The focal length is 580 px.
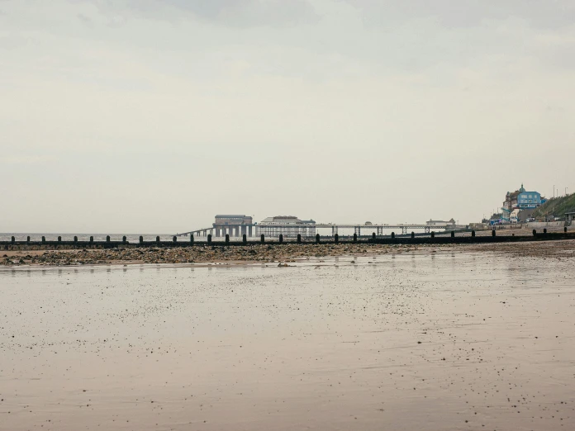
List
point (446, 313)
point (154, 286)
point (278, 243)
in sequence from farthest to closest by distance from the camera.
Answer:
point (278, 243), point (154, 286), point (446, 313)

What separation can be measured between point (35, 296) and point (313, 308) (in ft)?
34.9

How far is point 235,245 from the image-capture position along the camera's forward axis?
234ft

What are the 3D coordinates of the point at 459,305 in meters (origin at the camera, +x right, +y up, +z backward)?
(4.52, -2.37, -15.30)

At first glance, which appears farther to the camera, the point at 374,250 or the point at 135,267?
the point at 374,250

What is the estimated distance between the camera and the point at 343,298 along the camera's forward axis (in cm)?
1793

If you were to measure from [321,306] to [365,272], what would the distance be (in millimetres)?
13197

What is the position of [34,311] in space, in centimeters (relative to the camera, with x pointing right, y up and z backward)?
(-725, -276, -1663)

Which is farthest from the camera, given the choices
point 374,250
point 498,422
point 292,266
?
point 374,250

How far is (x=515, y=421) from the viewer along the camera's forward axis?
21.6 feet

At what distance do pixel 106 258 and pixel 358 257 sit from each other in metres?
19.9

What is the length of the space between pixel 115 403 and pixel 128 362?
2.40 metres

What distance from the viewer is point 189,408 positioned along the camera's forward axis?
7402mm

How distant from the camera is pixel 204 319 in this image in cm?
1447

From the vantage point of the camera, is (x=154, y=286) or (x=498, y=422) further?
(x=154, y=286)

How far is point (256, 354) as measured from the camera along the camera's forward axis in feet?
34.0

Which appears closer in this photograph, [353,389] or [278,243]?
[353,389]

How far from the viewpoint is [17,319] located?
15236 mm

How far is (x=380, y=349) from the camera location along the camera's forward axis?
406 inches

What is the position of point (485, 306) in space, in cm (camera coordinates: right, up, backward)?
(503, -232, -1484)

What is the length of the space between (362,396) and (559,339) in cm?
480

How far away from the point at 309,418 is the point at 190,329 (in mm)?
6756

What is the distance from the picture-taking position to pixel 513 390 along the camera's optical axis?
304 inches
